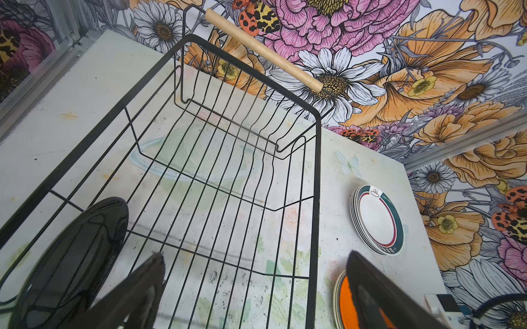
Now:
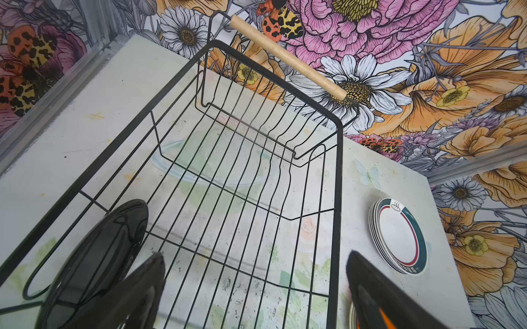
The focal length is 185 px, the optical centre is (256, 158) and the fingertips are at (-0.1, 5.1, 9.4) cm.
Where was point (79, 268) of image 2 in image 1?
[57, 270]
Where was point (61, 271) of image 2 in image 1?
[30, 275]
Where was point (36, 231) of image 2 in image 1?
[1, 231]
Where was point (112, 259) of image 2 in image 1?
[93, 260]
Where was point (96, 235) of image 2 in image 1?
[73, 237]
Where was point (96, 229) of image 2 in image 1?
[70, 229]
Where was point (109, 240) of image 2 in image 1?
[89, 241]
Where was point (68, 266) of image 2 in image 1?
[37, 269]
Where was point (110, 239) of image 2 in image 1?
[89, 240]
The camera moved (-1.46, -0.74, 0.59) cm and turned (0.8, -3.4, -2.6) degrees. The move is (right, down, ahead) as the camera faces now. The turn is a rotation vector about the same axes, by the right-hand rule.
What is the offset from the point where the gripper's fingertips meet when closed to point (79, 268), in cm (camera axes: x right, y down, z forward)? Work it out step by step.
Same point in image 1: (57, 270)
Lens distortion: small, but non-square pixels can throw off triangulation
Depth: about 18.4 cm
Right of the camera: about -17.6 cm
Down from the camera: about 10.2 cm
From the fingertips = (right, down, depth) - fingertips = (-17.6, 10.2, 18.4) - (-0.1, 5.1, 9.4) = (-17.5, 5.1, 9.0) cm
Would the fingertips close on that exact spot? no
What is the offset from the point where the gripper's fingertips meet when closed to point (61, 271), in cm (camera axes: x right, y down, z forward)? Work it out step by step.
Same point in image 1: (30, 275)
Lens distortion: small, but non-square pixels can throw off triangulation
Depth: about 15.3 cm
Right of the camera: about -16.1 cm
Down from the camera: about 8.8 cm
From the fingertips = (right, down, depth) - fingertips = (-16.1, 8.8, 15.3) - (-0.1, 5.1, 9.4) = (-16.0, 3.7, 5.9) cm
Would the fingertips close on that exact spot? no
